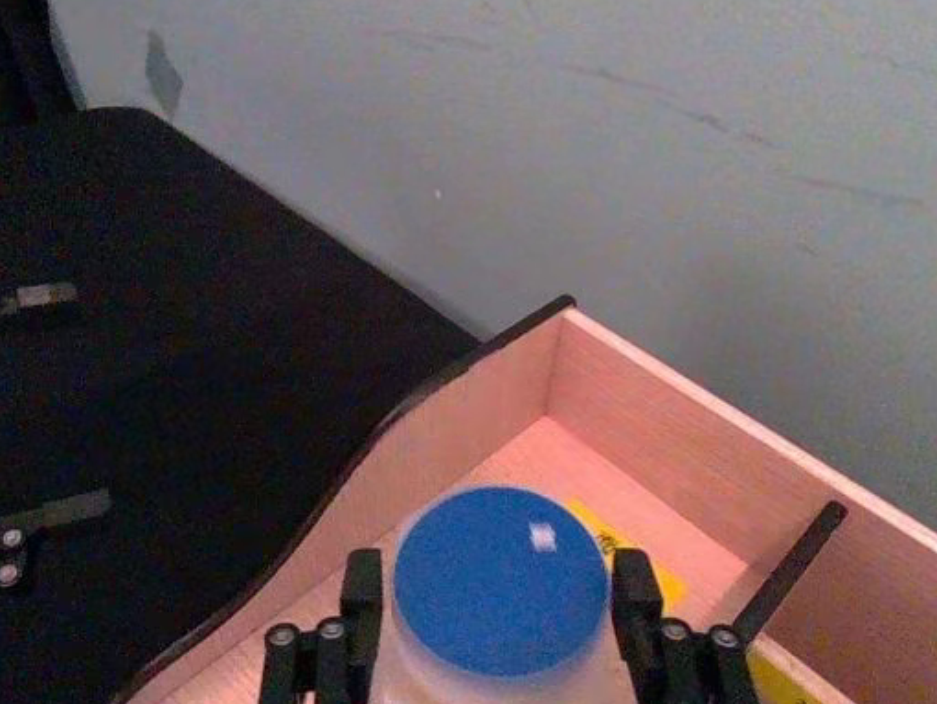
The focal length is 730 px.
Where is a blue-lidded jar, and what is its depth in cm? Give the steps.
Pixel: (500, 579)
Endpoints: (397, 554), (605, 609)
Span in the image = √((605 - 397)² + (609 - 554)²) = 215 px
Real span ≈ 4.5 cm
Depth = focal length × real span / span in the image = 730 × 4.5 / 215 = 15.3 cm
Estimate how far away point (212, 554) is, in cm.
33.5
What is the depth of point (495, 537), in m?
0.16
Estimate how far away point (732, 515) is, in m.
0.24
